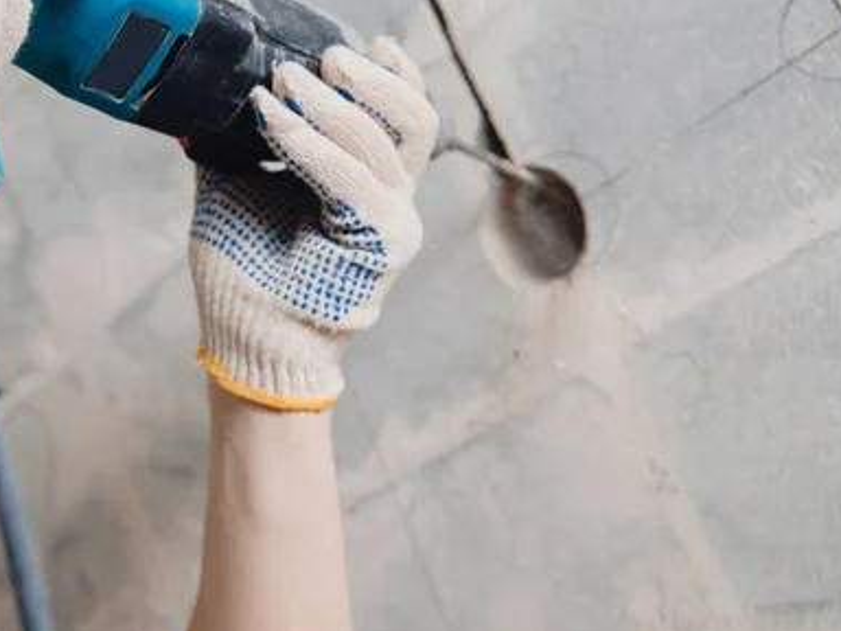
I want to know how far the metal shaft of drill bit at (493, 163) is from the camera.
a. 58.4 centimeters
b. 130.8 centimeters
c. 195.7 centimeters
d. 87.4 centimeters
d.

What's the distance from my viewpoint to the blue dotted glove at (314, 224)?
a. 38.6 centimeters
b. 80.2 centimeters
b.

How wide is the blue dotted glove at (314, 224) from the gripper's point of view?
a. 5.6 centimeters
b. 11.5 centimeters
b.

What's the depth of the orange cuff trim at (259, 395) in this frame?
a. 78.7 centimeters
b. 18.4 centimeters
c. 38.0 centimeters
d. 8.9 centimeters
a.

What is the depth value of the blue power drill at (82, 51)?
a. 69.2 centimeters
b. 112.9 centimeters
a.

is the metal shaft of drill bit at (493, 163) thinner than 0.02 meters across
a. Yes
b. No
a.

